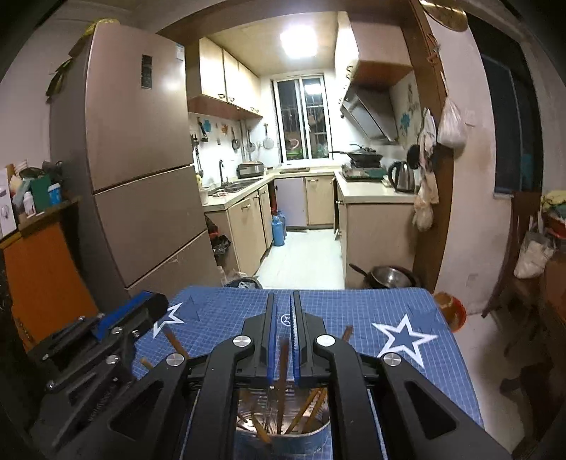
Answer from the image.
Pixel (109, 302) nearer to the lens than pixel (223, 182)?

yes

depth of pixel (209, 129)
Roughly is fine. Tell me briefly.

Pixel (209, 129) lies at roughly 2.2 metres from the camera.

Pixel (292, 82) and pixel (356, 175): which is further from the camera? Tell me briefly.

Between pixel (292, 82) and pixel (356, 175), the object deeper in the scene is pixel (292, 82).

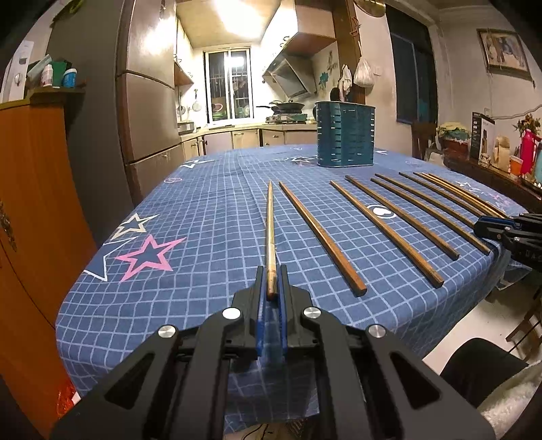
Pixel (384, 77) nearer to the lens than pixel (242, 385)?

no

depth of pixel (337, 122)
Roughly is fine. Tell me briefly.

Pixel (337, 122) lies at roughly 0.4 metres from the camera.

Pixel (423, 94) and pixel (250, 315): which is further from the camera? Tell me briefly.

Between pixel (423, 94) and pixel (250, 315), the object deeper in the scene is pixel (423, 94).

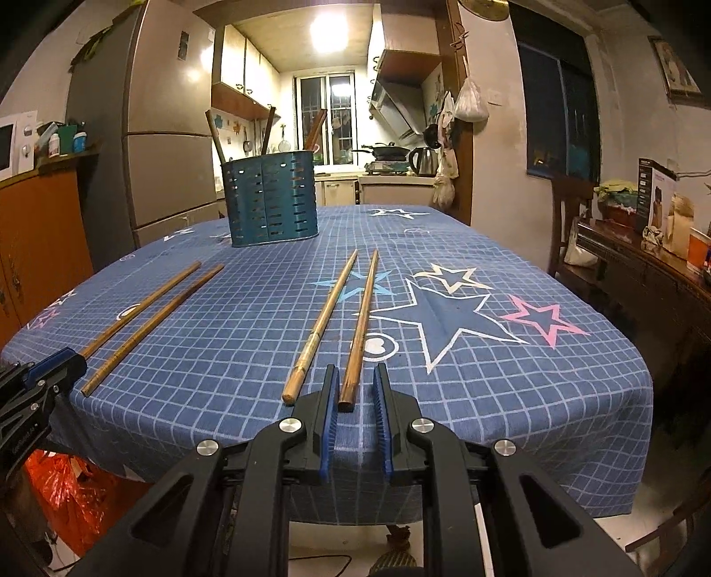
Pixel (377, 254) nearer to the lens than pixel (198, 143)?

yes

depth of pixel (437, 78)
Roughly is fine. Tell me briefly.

Pixel (437, 78) lies at roughly 1.3 metres from the camera.

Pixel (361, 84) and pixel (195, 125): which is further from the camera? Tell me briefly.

Between pixel (361, 84) and pixel (195, 125), the object deeper in the scene is pixel (361, 84).

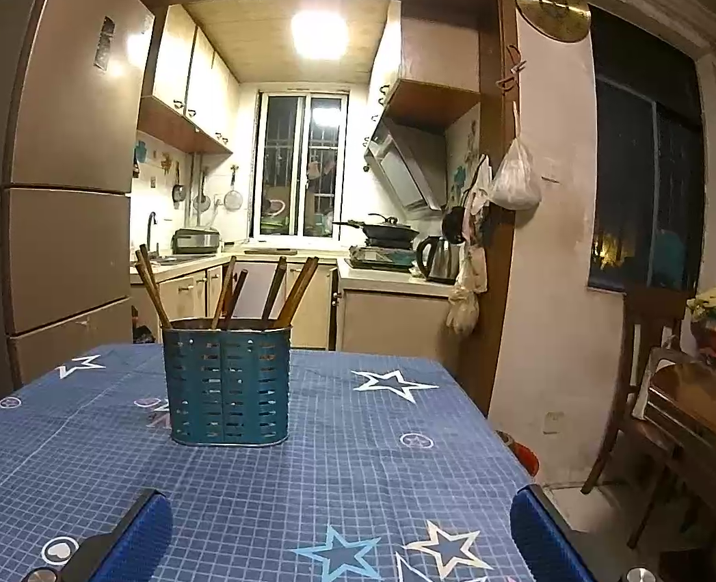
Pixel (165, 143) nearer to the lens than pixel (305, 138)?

yes

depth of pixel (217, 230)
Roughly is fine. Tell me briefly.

Pixel (217, 230) lies at roughly 3.5 metres from the camera.

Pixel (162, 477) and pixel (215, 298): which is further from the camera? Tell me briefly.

Between pixel (162, 477) and pixel (215, 298), the object deeper in the scene is pixel (215, 298).

